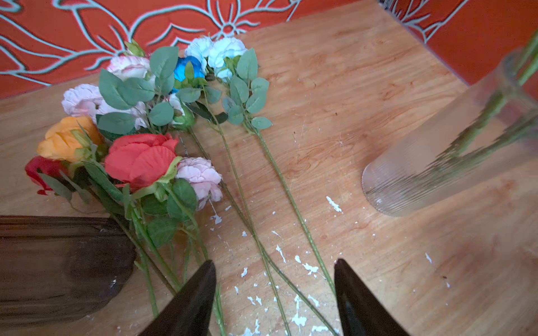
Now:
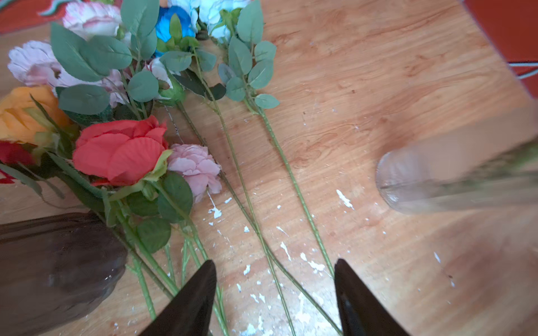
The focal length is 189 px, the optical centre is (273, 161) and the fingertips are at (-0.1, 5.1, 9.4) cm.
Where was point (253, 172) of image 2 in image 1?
[250, 182]
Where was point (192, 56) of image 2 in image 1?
[201, 90]
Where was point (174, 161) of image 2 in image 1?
[183, 169]
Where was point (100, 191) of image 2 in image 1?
[120, 194]
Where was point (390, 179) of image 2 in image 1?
[374, 183]
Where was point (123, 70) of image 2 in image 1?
[147, 103]
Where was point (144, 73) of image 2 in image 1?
[163, 103]
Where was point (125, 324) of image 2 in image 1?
[127, 327]
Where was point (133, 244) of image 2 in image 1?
[142, 244]
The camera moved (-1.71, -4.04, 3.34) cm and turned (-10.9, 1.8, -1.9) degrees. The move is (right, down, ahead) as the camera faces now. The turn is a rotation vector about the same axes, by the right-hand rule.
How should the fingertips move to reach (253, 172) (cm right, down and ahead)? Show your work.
Match in image 1: (250, 182)
Lens distortion: small
With the camera's turn undone = (250, 182) rotated by (10.9, -1.8, 1.9) degrees = (244, 145)
Shift in y = 145 − 172 = -27 px
Pixels from centre = 145 − 161 = -16 px
Depth = (focal length × move down − pixels from centre × move ahead) ÷ shift = (189 × (-4.04) − (-16) × 3.34) ÷ (-27) = (-763.56 − (-53.44)) ÷ (-27) = -710.12 ÷ (-27) = 26.3 cm
Right of the camera ≈ -2.8 cm
Down from the camera ≈ 1.3 cm
From the fingertips = (right, down, depth) − fingertips = (-2.8, 1.3, 26.3) − (-0.1, 5.1, 9.4) = (-2.7, -3.8, 16.9) cm
Between the fingers? no
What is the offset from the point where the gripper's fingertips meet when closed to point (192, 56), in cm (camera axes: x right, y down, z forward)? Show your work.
Match in image 1: (201, 90)
Lens distortion: small
With the camera's turn undone = (201, 90) rotated by (10.9, -1.8, 1.9) degrees = (190, 41)
Shift in y = 41 − 56 = -15 px
Pixels from centre = 41 − 161 = -120 px
Depth = (focal length × move down − pixels from centre × move ahead) ÷ shift = (189 × (-4.04) − (-120) × 3.34) ÷ (-15) = (-763.56 − (-400.8)) ÷ (-15) = -362.76 ÷ (-15) = 24.2 cm
Right of the camera ≈ -10.4 cm
Down from the camera ≈ -12.7 cm
From the fingertips = (right, down, depth) − fingertips = (-10.4, -12.7, 24.2) − (-0.1, 5.1, 9.4) = (-10.3, -17.8, 14.8) cm
Between the fingers? no
